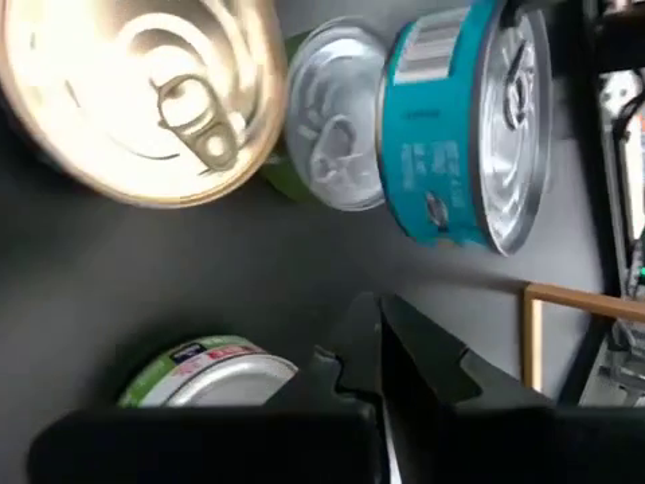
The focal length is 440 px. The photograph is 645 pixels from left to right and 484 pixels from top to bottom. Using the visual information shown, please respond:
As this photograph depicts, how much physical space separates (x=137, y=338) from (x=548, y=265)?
17.01 inches

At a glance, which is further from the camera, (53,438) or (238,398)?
(238,398)

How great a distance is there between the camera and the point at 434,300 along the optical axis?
0.327m

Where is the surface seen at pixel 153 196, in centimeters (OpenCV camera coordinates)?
(-5.1, -1.4, 13.2)

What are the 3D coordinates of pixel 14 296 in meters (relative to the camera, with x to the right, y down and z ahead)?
(-0.106, 0.019, 0.150)

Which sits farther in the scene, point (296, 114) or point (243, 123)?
point (296, 114)

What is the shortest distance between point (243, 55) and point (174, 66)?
1.09 inches

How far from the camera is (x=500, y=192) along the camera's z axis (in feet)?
0.515

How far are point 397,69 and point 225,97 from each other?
60 mm

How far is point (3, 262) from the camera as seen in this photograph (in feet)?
0.482

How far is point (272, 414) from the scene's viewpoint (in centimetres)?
3.6

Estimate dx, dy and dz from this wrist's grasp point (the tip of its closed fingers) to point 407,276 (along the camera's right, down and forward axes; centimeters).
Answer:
(4.7, 0.5, 19.2)

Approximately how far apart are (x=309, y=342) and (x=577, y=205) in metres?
0.410

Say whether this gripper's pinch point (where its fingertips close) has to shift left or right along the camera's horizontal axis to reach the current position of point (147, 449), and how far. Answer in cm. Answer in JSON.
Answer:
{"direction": "left", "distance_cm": 2.6}

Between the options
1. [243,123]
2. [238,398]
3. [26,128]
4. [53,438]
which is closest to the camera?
[53,438]

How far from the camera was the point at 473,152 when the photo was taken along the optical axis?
0.450ft

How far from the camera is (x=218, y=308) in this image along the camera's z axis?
204 millimetres

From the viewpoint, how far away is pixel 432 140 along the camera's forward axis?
144mm

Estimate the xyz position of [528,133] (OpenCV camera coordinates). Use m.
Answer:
(0.083, -0.043, 0.173)

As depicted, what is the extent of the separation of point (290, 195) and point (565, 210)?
1.284ft

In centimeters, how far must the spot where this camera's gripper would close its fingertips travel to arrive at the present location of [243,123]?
8.4

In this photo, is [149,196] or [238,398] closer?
[149,196]

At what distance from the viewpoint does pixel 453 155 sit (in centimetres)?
14.2

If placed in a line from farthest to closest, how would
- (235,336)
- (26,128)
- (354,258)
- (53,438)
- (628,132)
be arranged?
(628,132), (354,258), (235,336), (26,128), (53,438)

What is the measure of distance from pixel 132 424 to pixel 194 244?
0.163m

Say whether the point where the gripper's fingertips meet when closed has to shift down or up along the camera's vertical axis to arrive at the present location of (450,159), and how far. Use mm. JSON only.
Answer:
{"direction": "up", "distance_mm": 46}

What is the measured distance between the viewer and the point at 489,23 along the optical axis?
0.137 meters
